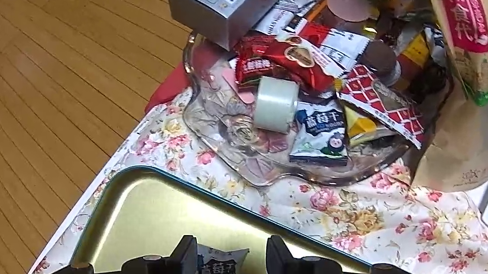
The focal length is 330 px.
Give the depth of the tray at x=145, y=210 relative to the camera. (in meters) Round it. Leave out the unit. 0.29
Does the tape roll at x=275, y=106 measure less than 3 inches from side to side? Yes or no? yes
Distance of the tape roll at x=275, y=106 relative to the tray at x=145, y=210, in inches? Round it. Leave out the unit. 6
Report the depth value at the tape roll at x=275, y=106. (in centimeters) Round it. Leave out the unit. 26
